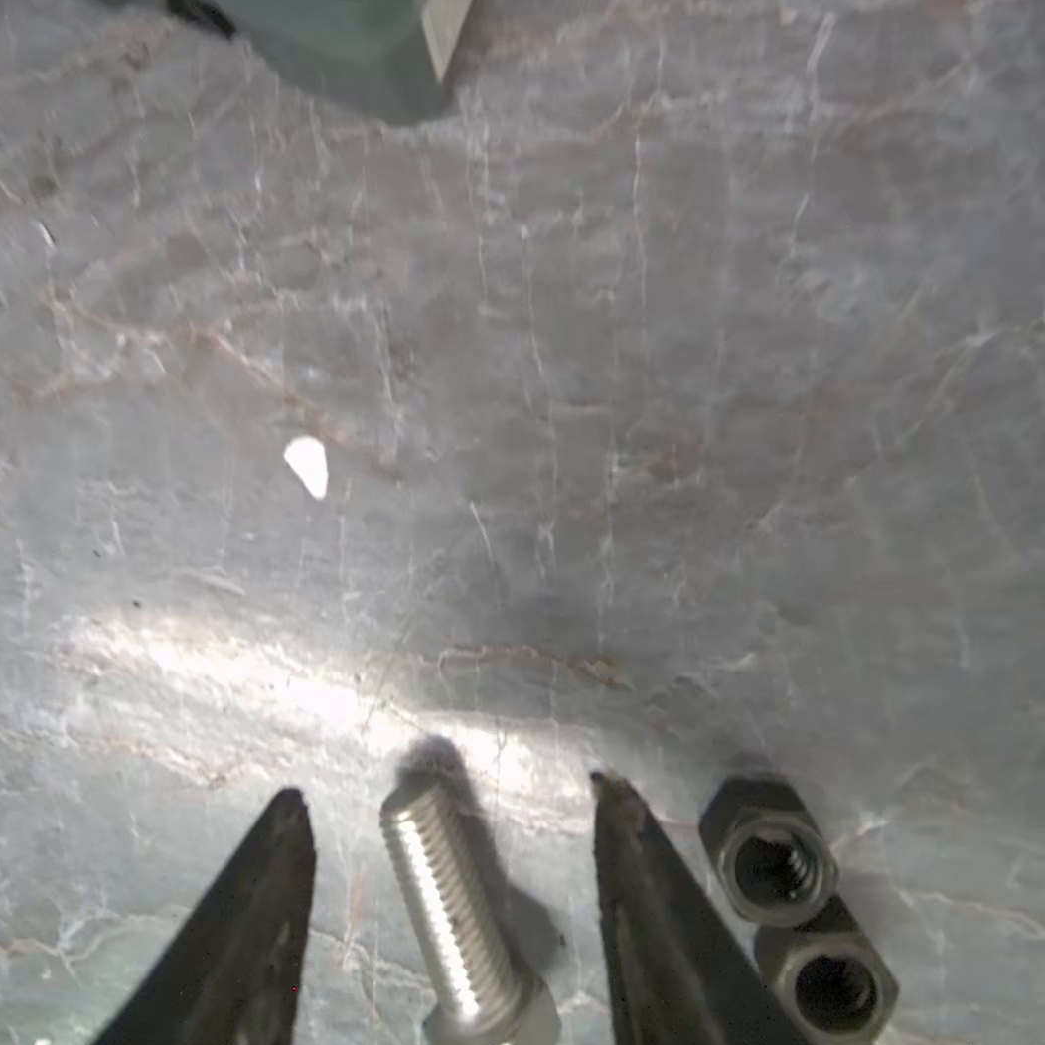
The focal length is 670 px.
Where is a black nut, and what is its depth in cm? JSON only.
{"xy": [773, 862], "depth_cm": 12.7}
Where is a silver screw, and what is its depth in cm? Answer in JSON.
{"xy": [481, 986], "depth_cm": 12.8}
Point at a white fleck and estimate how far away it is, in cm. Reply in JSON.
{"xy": [302, 453], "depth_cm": 14.3}
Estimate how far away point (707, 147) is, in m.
0.130
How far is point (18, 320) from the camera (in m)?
0.150
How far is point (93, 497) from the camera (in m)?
0.150
